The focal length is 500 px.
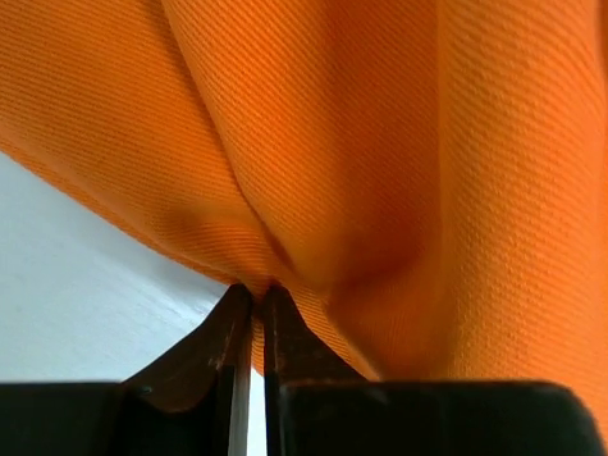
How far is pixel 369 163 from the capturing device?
12.3 centimetres

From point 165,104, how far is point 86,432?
102 mm

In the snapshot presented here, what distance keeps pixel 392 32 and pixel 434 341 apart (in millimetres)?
71

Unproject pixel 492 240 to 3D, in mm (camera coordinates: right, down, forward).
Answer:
(37, 2, 99)

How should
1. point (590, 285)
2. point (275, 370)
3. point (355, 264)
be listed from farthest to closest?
point (355, 264), point (590, 285), point (275, 370)

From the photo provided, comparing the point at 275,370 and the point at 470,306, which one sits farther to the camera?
the point at 470,306

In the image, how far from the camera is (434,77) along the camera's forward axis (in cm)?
11.4

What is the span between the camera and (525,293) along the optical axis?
0.10 metres

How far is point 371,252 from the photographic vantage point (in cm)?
13.0

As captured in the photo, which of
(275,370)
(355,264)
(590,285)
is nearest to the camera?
(275,370)

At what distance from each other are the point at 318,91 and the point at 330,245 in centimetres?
3.8

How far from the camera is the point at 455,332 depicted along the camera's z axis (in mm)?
110

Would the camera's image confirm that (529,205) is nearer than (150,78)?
Yes

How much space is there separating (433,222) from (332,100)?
0.04 m

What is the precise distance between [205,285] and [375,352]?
55 mm

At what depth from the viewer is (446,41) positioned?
0.10 meters

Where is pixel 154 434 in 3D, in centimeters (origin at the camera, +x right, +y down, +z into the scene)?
(-1.3, 1.9, 4.4)

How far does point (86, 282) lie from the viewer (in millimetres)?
143

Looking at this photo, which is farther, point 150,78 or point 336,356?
point 150,78

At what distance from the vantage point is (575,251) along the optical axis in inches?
3.90

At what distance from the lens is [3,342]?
14.8cm

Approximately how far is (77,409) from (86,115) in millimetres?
102

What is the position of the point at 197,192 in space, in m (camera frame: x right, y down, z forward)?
(-0.027, -0.009, 0.127)
